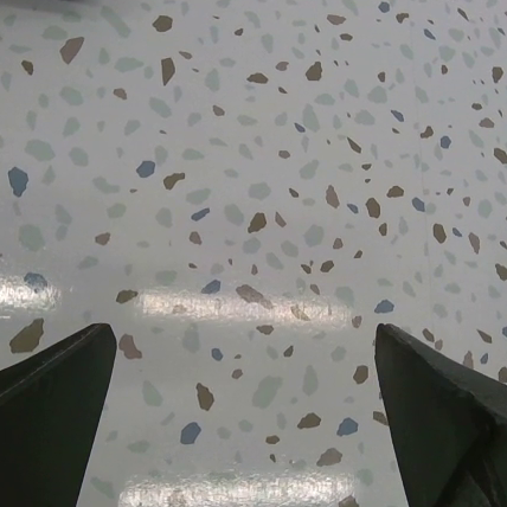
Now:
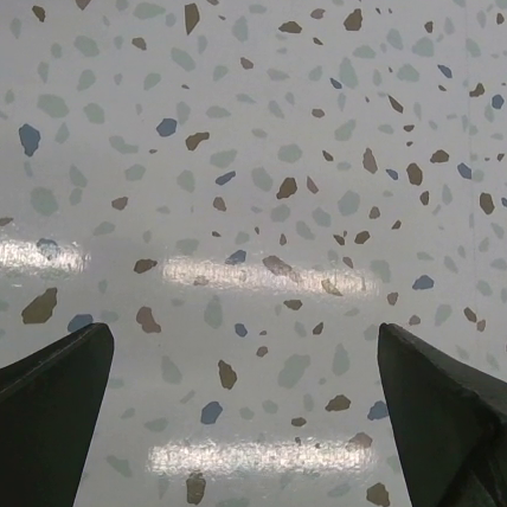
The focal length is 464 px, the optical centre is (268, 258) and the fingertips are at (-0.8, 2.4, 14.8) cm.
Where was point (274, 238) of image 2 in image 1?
[246, 269]
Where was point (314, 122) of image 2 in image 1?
[281, 162]
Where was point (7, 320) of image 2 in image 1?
out of view
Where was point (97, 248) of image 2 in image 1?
[82, 280]
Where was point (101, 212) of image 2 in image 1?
[85, 247]
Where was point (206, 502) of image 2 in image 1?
out of view
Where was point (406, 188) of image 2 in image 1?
[366, 221]
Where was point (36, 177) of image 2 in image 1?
[24, 215]
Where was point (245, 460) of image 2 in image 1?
[223, 477]
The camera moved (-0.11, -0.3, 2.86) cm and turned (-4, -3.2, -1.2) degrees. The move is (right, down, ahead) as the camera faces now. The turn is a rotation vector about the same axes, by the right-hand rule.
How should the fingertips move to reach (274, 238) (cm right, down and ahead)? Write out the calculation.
Match in image 1: (246, 269)
Lens distortion: small
With the camera's turn undone = (246, 269) rotated by (4, 3.2, 1.2) degrees = (272, 236)
Shift in x = 272 - 274 = -2 px, too small to triangulate
Depth by eye ≈ 33.0 cm
Right of the camera = (x - centre x) * depth / focal length = (274 - 268) * 33.0 / 464 = 0.4 cm
Down from the camera = (y - centre y) * depth / focal length = (238 - 258) * 33.0 / 464 = -1.4 cm
Offset = (right, down, depth) - fingertips = (0.4, -1.4, 33.0) - (-0.8, 2.4, 14.8) = (1.2, -3.8, 18.2) cm
Would closing now pinch that exact spot? no
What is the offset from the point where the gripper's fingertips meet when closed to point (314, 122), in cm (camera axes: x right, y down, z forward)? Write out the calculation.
Match in image 1: (281, 162)
Lens distortion: small
With the camera's turn undone = (281, 162) rotated by (4, 3.2, 1.2) degrees = (310, 128)
Shift in y = 128 - 122 = 6 px, too small to triangulate
Depth by eye ≈ 35.5 cm
Right of the camera = (x - centre x) * depth / focal length = (314 - 268) * 35.5 / 464 = 3.5 cm
Down from the camera = (y - centre y) * depth / focal length = (122 - 258) * 35.5 / 464 = -10.4 cm
Offset = (right, down, depth) - fingertips = (3.5, -10.4, 35.5) - (-0.8, 2.4, 14.8) = (4.3, -12.8, 20.7) cm
Would closing now pinch that exact spot? no
